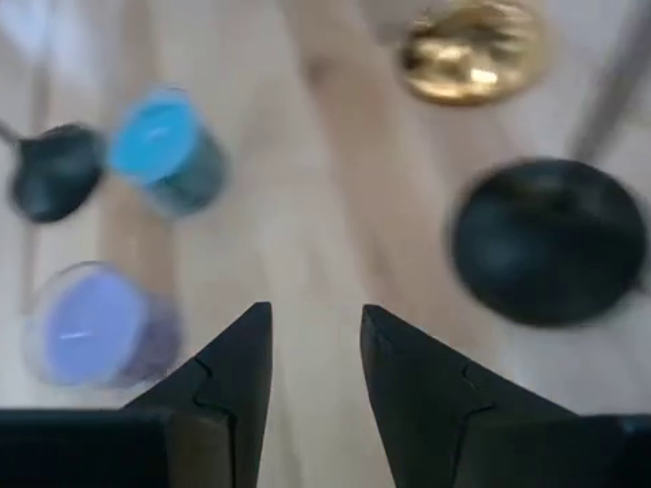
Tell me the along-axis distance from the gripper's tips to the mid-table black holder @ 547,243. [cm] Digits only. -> 4.9
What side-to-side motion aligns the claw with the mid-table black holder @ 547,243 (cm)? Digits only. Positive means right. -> +8.4
